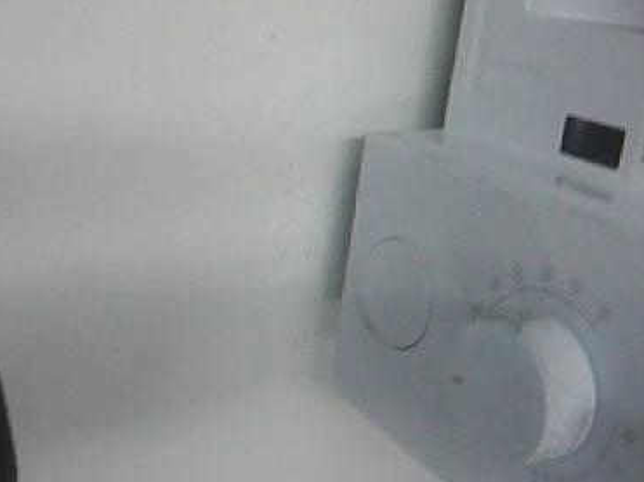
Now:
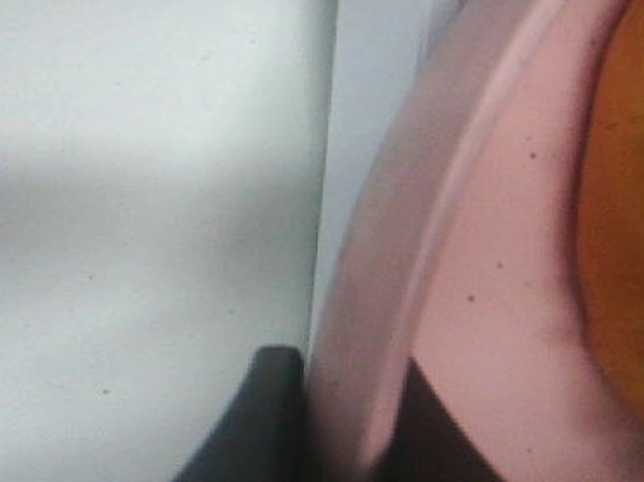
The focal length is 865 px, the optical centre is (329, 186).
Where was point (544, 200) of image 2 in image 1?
out of view
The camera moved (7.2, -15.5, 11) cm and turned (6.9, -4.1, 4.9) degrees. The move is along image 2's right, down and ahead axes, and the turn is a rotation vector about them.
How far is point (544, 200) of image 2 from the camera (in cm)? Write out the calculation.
Match in image 1: out of view, so can't triangulate
Estimated depth ≈ 14.5 cm
